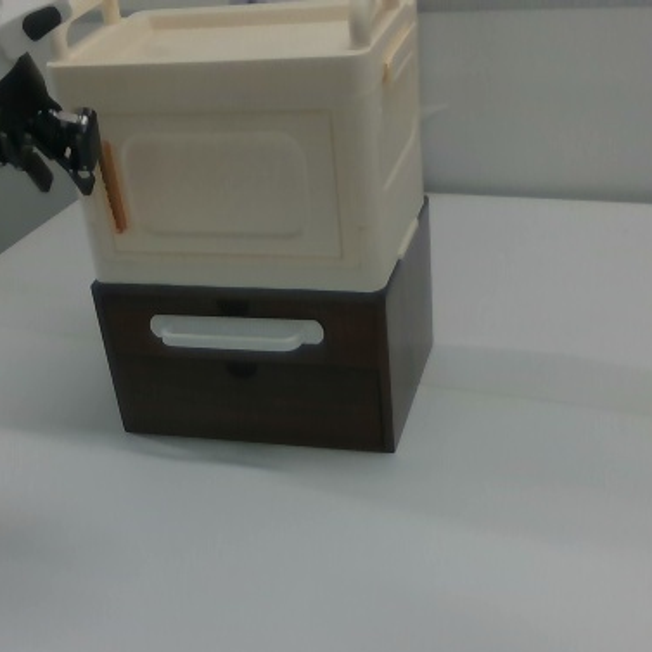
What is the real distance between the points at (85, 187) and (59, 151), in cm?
5.8
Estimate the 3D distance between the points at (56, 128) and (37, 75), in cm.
5.0
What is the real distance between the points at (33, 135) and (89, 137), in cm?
4.9
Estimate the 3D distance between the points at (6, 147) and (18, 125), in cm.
6.7
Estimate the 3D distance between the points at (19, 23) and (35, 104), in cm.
8.0
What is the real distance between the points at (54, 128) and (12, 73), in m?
0.070
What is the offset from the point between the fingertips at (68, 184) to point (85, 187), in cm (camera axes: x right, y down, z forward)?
2.0, 0.8, -2.3
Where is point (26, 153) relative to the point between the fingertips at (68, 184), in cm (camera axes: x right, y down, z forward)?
-3.4, -2.3, -3.1
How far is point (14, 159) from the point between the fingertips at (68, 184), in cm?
6.2
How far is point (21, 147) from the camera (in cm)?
97.6
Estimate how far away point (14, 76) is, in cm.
86.5
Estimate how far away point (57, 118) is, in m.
0.922
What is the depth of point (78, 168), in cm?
97.7
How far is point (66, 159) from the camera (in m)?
0.965
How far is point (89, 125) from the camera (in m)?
0.925
